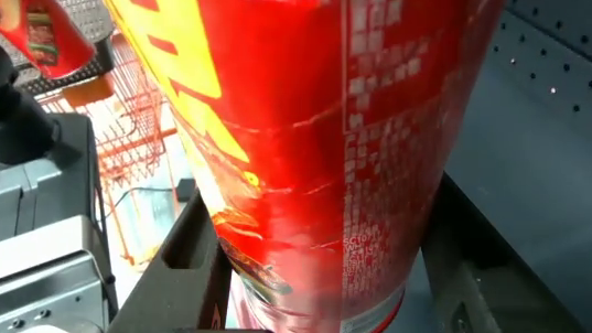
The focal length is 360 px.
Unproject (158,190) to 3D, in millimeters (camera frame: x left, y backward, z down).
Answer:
(558, -1470, 96)

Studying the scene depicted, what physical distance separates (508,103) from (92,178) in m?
0.499

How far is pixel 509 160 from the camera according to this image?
12.11 inches

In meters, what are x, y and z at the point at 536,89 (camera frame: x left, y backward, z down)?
(-0.226, -0.334, -0.072)

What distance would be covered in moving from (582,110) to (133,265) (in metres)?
1.297

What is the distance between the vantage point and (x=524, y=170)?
0.300 m

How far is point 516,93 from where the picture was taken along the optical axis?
1.159 feet

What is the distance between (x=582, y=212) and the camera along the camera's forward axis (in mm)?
271

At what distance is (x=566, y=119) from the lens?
1.038 ft

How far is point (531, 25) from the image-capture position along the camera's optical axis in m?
0.318

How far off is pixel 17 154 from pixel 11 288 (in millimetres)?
173

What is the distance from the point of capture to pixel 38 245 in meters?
0.403

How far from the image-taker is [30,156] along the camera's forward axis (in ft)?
1.547

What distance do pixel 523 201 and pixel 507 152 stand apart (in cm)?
5.1

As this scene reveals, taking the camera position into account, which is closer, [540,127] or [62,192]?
[540,127]

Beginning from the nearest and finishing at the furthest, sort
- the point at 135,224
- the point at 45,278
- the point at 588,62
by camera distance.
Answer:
1. the point at 588,62
2. the point at 45,278
3. the point at 135,224

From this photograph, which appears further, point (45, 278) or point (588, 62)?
point (45, 278)
